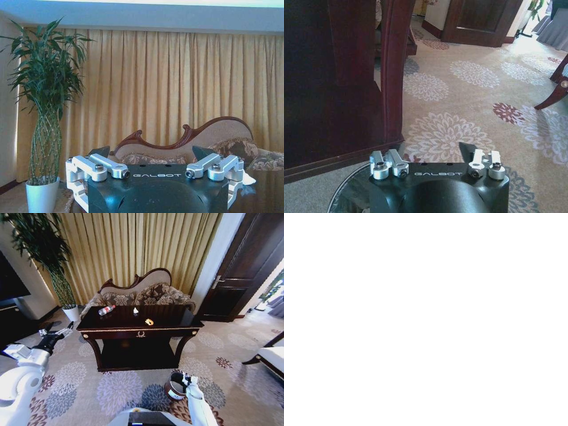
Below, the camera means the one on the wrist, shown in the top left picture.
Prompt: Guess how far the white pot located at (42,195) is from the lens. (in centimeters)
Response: About 177 centimeters.

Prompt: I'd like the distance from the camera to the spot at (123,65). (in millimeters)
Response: Roughly 2629 millimeters from the viewpoint.

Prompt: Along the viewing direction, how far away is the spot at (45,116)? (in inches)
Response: 74 inches or so.

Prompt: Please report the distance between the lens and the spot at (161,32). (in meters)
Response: I'd estimate 2.65 meters.

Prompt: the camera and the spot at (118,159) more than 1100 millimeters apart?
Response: yes

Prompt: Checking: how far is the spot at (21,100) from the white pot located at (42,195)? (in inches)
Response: ~58 inches

